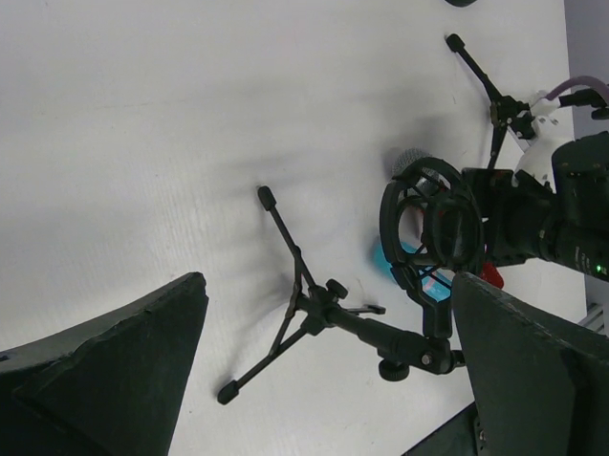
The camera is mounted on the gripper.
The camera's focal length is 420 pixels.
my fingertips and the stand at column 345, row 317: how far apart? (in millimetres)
192 millimetres
